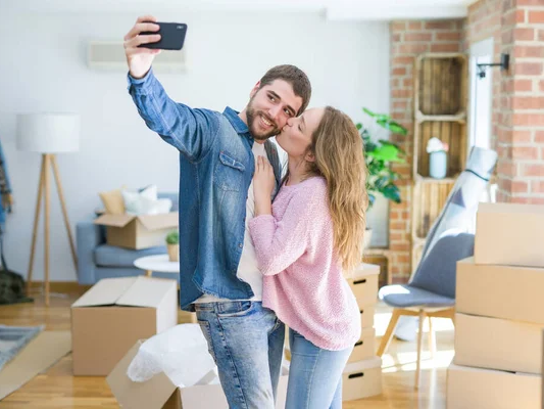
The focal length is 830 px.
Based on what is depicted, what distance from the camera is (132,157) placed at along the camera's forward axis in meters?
6.93

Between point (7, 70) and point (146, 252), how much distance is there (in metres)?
2.00

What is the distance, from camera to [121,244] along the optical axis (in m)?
6.29

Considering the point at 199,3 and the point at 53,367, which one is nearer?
the point at 53,367

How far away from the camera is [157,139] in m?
6.91

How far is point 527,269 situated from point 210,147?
1750 millimetres

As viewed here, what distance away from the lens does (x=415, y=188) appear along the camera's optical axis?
658cm

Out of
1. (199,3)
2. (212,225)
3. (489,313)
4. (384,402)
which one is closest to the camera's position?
(212,225)

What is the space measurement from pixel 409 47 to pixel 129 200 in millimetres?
2566

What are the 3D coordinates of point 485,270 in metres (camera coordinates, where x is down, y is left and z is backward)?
(0.27, -0.87, -3.38)

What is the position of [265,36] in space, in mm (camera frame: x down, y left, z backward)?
(-1389, 51, -6851)

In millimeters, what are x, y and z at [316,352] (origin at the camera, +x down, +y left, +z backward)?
(377, -115, -2115)

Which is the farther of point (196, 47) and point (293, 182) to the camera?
point (196, 47)

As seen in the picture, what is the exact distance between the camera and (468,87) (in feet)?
21.2

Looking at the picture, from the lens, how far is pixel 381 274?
691 cm

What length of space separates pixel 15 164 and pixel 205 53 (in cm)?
182

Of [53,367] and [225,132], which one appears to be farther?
[53,367]

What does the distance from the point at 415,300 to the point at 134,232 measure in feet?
8.57

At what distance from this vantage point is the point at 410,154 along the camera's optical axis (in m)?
6.70

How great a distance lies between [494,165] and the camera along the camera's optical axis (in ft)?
15.6

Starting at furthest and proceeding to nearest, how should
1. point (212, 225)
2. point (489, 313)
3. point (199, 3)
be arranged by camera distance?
point (199, 3)
point (489, 313)
point (212, 225)

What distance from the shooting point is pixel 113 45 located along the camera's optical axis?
22.0 feet

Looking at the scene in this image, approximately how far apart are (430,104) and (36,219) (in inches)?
129
